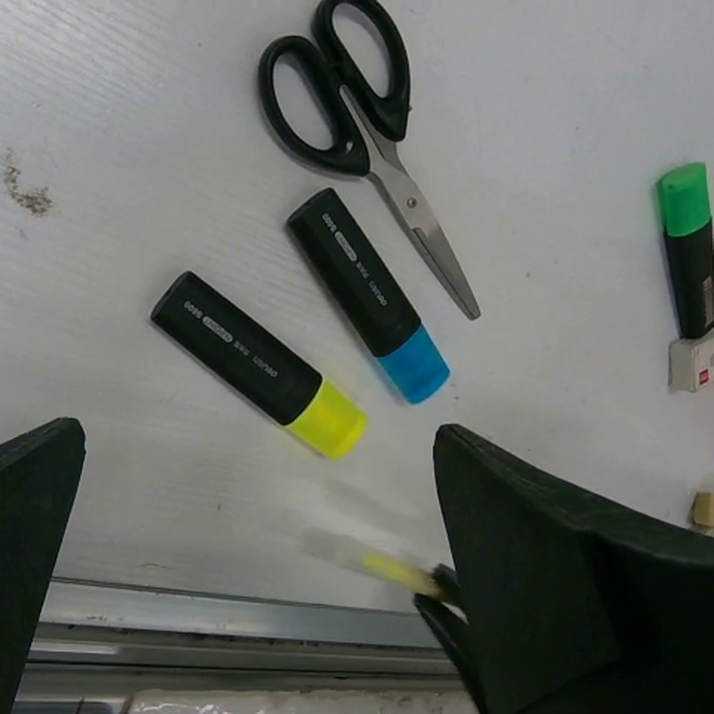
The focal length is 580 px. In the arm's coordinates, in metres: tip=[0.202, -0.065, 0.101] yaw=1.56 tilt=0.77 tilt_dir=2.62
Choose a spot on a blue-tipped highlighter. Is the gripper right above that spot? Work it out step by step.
Blue-tipped highlighter: pixel (323, 226)
Spot straight below the gripper: (163, 361)
Error right in the image ≈ 0.062 m
Error up in the image ≈ 0.052 m
Image right, in the arm's axes = (cos(yaw), sin(yaw)) = (cos(1.56), sin(1.56)) = (0.011, 1.000)
Image up, in the arm's axes = (-sin(yaw), cos(yaw)) = (-1.000, 0.011)
Move = error right × image right + error up × image up = 0.062 × (0.011, 1.000) + 0.052 × (-1.000, 0.011) = (-0.051, 0.063) m
Target = tip + move = (0.202, -0.065) + (-0.051, 0.063) = (0.151, -0.002) m
Length of the move = √((-0.051)² + 0.063²) = 0.081 m
Lined up (within 0.02 m)? 0.081 ≥ 0.02, so no
